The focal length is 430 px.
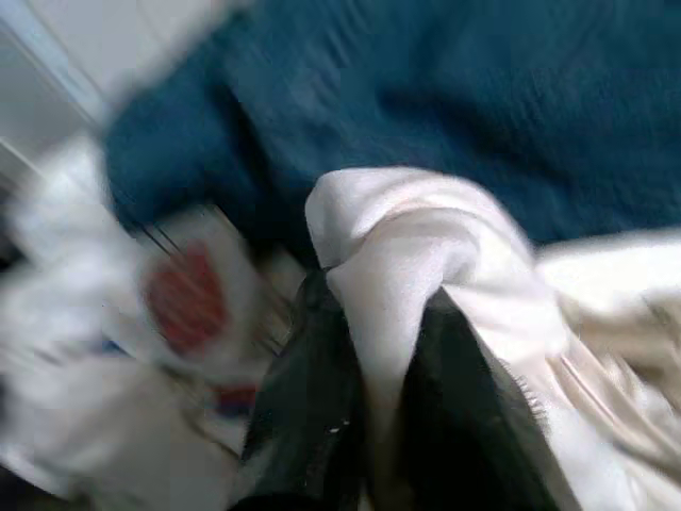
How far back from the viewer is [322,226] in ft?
0.31

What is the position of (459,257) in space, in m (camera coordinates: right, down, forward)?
(0.021, 0.001, 0.078)

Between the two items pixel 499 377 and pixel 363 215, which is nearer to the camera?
pixel 499 377

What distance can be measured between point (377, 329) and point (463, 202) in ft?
0.17

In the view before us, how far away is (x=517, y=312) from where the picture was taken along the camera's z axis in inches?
3.90

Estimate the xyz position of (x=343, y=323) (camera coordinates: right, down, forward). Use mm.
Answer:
(0, 11, 64)

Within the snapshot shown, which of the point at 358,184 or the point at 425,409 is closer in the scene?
the point at 425,409

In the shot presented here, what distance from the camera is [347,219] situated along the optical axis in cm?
8.8

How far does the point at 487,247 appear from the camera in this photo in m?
0.10

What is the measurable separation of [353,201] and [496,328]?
0.140 ft

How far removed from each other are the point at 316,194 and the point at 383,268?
0.120ft

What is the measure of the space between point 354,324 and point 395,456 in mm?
20

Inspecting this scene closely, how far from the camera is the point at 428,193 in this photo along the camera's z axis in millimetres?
94

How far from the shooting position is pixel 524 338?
102mm

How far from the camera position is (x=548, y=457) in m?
0.06

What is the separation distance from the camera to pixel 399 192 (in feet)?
0.30

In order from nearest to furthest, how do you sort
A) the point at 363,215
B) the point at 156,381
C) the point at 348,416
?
the point at 348,416
the point at 363,215
the point at 156,381

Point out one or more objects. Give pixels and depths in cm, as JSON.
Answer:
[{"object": "white garment", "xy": [404, 266], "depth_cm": 6.5}]
